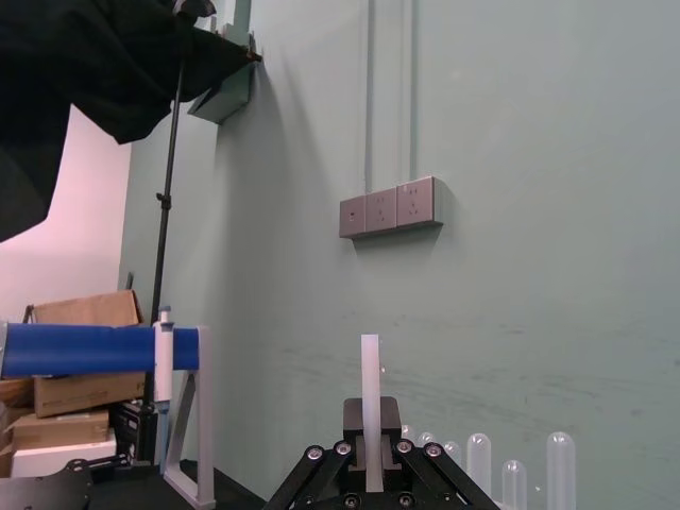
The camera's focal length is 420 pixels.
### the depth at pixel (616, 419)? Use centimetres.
Roughly 56.5 cm.

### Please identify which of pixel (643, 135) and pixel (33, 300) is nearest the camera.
Pixel (643, 135) is in front.

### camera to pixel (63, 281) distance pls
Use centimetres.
Somewhere near 229.9 cm.

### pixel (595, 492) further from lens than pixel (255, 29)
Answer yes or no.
No

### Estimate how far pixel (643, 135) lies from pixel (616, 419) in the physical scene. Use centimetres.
About 39.4 cm.

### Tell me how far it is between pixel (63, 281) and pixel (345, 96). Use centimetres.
Around 205.7 cm, point to point.

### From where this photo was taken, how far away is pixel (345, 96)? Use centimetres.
Depth: 106.9 cm.

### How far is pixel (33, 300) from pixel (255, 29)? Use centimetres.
That's roughly 182.9 cm.

